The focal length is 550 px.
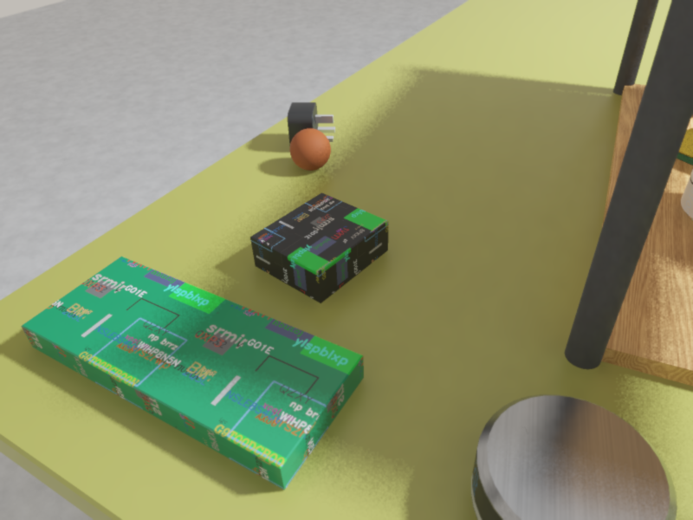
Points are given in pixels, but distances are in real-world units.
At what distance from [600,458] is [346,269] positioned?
0.205m

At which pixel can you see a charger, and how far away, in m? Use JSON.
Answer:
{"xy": [307, 120], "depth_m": 0.550}

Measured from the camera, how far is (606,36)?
0.841 m

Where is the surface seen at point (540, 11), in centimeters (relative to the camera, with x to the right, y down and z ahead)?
(33.9, -43.5, 96.4)

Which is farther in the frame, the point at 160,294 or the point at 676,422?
the point at 160,294

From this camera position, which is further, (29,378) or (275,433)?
(29,378)

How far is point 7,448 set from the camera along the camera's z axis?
12.43 inches

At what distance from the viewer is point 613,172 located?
0.494m

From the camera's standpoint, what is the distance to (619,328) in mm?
344

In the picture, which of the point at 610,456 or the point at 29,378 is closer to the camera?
the point at 610,456

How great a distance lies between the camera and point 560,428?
0.860ft

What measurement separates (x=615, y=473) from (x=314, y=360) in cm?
16.1

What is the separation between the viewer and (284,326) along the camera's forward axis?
0.342 m

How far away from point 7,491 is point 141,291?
1.082 meters

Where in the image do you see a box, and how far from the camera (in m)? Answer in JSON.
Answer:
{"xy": [320, 245], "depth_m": 0.394}

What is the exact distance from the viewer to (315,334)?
36.6cm

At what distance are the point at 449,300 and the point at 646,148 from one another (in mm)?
172

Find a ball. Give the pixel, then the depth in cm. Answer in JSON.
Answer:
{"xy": [310, 149], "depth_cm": 51.4}

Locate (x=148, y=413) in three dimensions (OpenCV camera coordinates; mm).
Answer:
(-115, 89, 320)

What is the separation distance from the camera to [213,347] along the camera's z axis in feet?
1.083
